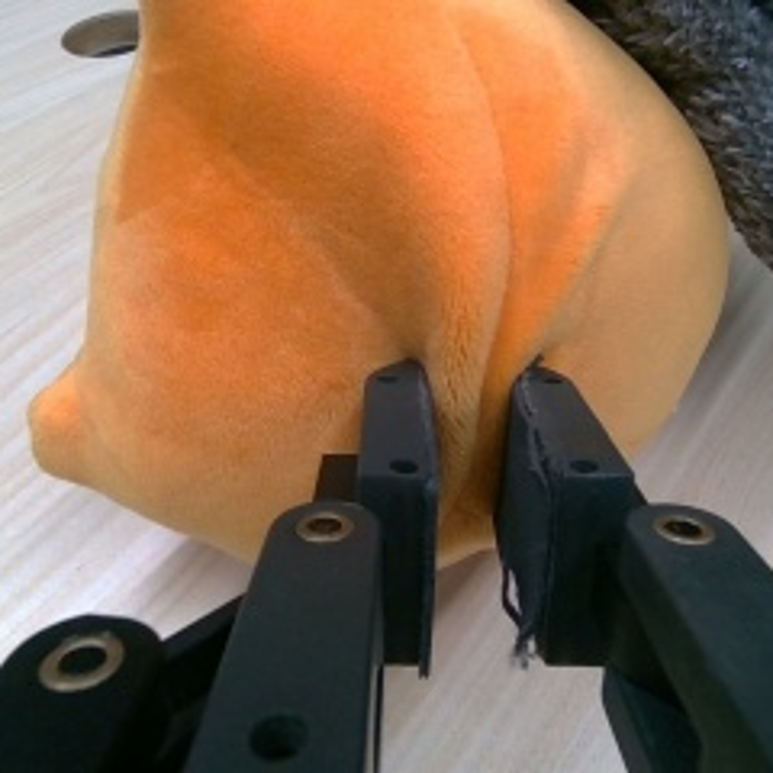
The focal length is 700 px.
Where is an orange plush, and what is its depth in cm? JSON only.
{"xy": [410, 185], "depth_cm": 9.5}
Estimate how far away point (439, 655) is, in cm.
15.5
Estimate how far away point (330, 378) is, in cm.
10.4
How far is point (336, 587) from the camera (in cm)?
6.2
